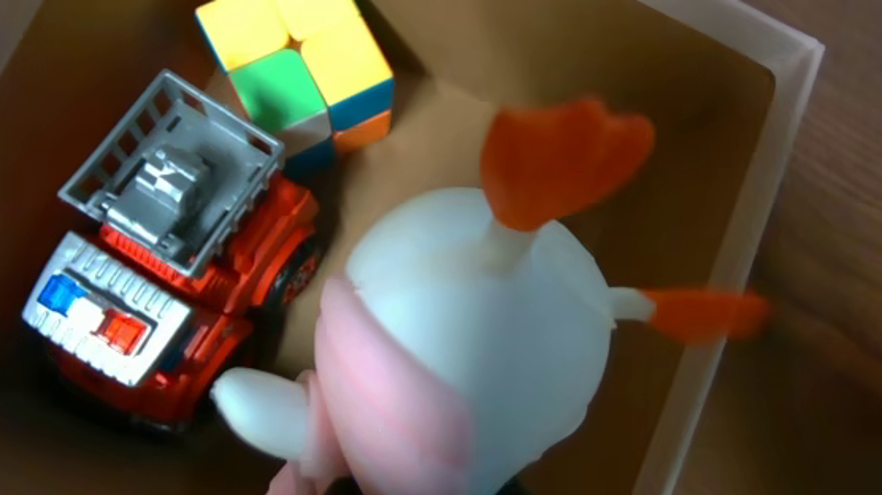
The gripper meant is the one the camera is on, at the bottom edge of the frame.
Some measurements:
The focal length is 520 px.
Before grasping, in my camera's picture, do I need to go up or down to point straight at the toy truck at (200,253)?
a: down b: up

b

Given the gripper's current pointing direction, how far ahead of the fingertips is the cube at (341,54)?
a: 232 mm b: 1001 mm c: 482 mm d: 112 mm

d

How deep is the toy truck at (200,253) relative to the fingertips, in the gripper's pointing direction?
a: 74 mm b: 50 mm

b

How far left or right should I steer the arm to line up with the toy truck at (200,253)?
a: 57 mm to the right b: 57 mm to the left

b

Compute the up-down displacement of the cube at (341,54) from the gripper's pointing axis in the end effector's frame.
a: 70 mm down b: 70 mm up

b

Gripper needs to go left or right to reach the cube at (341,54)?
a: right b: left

b

